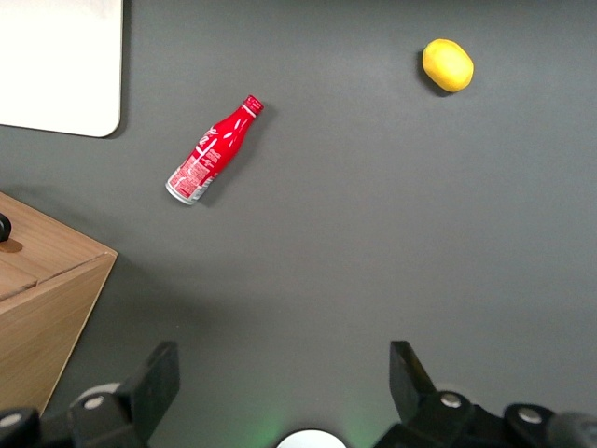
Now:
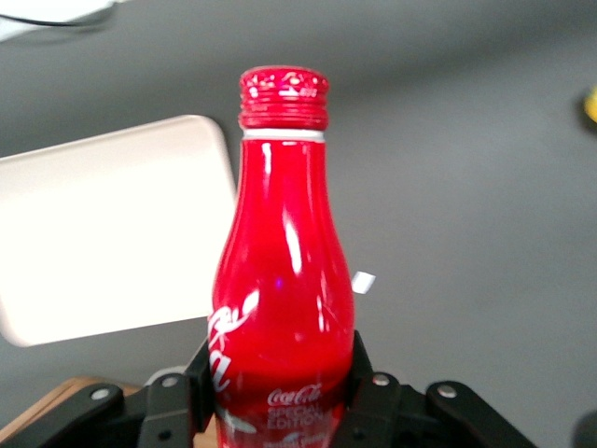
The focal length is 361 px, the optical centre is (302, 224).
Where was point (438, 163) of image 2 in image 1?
[303, 67]
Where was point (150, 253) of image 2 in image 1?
[37, 61]
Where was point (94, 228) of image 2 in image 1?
out of view
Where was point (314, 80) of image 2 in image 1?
moved
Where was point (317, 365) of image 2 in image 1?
moved
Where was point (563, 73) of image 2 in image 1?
[417, 28]
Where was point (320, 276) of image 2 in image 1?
moved
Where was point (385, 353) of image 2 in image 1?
[218, 214]
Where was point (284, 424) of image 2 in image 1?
moved
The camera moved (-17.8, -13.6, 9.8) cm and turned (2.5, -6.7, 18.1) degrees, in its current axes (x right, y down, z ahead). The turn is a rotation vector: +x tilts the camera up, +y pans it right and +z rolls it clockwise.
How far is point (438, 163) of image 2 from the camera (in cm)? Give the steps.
Same point in image 1: (303, 67)
Lens distortion: small
With the camera's turn undone = (303, 67) rotated by (-2.5, 6.7, -18.1) degrees = (299, 86)
Shift in x = 299 − 438 = -139 px
Pixels from centre = 299 − 302 = -3 px
Depth = (focal length × move right − pixels from centre × move ahead) / shift = (361 × (-17.8) − (-3) × 9.8) / (-139) = (-6425.8 − (-29.4)) / (-139) = -6396.4 / (-139) = 46.0 cm
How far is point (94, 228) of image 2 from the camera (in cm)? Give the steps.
Same point in image 1: out of view, so can't triangulate
Estimated depth ≈ 49.2 cm
